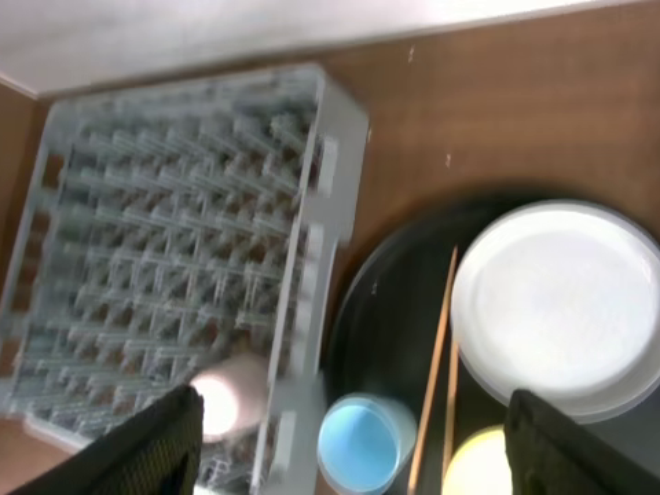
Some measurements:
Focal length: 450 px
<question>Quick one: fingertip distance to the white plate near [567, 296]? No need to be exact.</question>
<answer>37 cm</answer>
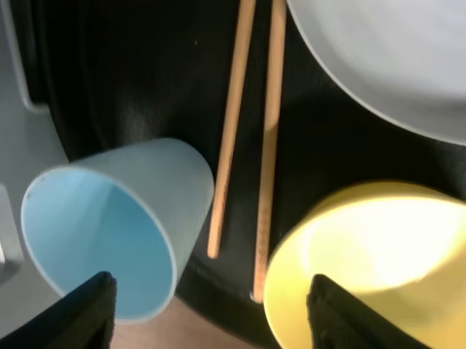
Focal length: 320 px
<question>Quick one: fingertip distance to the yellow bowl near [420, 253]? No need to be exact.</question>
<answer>14 cm</answer>
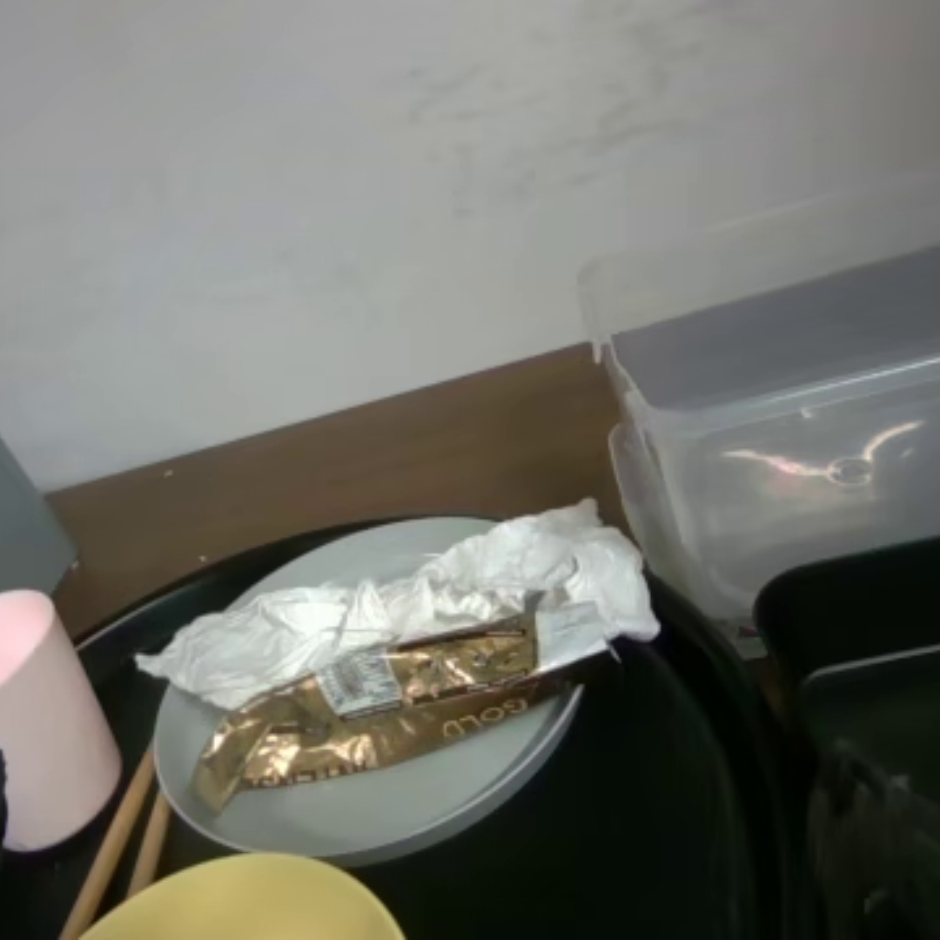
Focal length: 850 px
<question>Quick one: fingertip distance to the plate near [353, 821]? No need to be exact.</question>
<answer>23 cm</answer>
